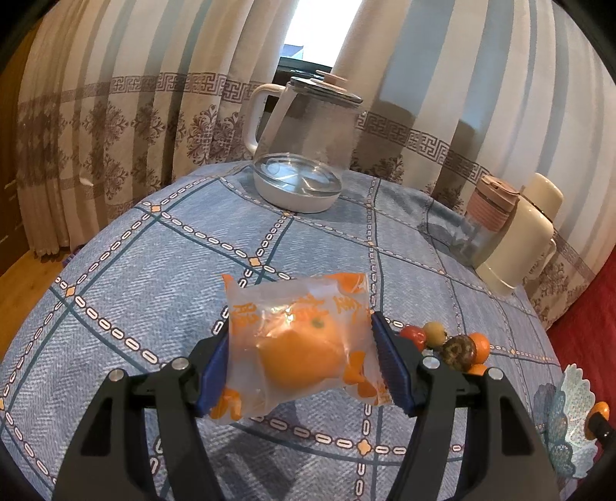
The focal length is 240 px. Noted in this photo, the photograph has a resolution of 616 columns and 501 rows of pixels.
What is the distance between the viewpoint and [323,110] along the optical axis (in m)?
0.27

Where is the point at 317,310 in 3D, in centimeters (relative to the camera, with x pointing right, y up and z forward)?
(0.5, -2.4, 9.8)

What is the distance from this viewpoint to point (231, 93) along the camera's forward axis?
41.2 centimetres

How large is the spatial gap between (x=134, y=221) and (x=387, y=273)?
0.972ft

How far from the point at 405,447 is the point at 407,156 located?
520 mm

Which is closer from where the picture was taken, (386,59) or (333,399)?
(333,399)

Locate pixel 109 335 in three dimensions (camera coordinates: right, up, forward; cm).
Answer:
(-13.9, -5.7, 11.8)

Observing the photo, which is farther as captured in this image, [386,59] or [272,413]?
[386,59]

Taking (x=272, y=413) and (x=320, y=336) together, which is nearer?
(x=320, y=336)

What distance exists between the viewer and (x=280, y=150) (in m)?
0.36

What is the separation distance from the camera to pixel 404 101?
1.388 ft

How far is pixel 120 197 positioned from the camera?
559 mm

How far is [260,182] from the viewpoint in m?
0.34

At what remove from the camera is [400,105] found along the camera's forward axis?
17.00 inches

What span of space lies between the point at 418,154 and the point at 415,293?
0.32 metres

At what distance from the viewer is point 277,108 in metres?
0.29

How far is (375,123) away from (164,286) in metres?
0.52

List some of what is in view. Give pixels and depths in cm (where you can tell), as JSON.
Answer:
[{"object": "bowl", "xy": [566, 419]}, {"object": "pink-lidded jar", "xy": [489, 219], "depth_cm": 31.8}, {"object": "glass kettle", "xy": [304, 142]}]
